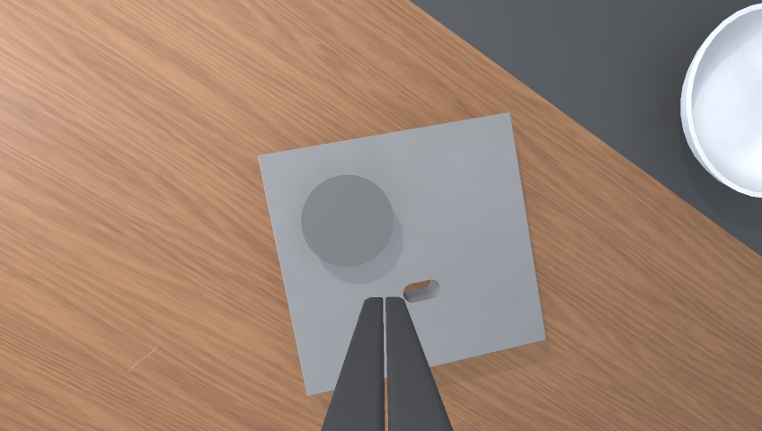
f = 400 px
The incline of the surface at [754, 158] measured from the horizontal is 20°.
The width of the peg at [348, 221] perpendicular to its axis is 4.5cm.
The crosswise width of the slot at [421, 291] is 1.0cm.
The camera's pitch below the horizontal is 83°.
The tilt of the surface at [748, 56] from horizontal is 19°.
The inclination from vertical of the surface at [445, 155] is 90°.
